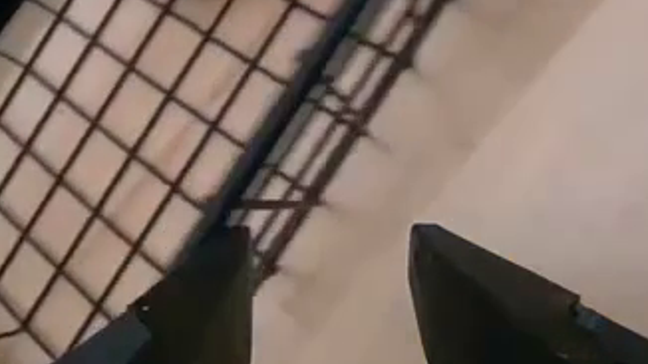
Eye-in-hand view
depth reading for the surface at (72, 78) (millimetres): 273
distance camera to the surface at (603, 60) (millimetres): 208
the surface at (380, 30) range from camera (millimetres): 232
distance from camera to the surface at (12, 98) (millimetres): 282
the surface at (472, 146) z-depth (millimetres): 217
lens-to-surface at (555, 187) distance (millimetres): 207
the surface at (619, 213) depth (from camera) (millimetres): 201
